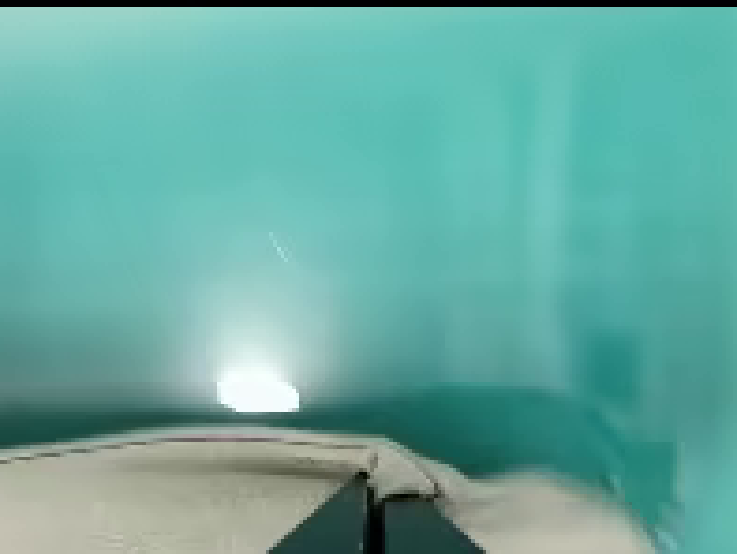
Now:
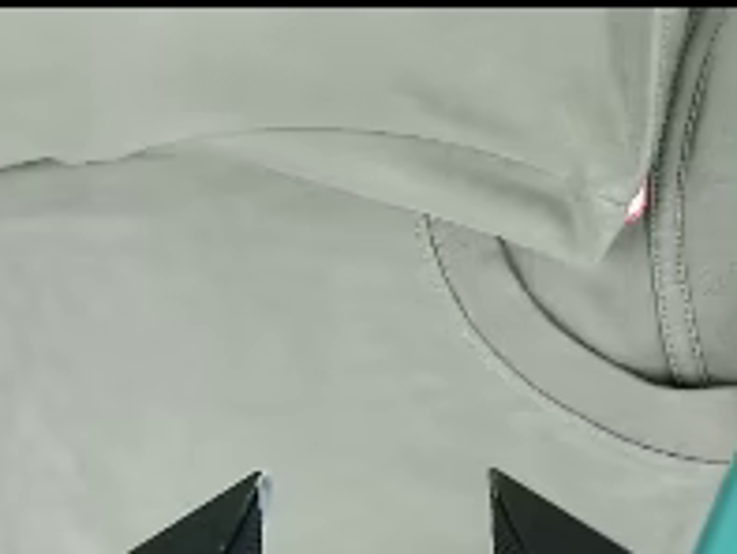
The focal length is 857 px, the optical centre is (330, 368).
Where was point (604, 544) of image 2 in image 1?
on the gripper
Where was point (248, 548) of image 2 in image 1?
on the gripper
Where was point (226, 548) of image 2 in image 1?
on the gripper
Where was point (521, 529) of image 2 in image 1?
on the gripper
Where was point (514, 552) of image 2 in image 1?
on the gripper
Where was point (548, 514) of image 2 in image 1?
on the gripper
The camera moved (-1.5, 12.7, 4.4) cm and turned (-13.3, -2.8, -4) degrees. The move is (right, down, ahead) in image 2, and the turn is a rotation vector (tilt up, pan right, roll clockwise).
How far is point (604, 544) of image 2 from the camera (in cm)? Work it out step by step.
Match in image 1: it moves with the camera, so can't triangulate
Estimated depth: about 13.6 cm
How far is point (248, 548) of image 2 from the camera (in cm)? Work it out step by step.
Match in image 1: it moves with the camera, so can't triangulate
Estimated depth: about 14.8 cm
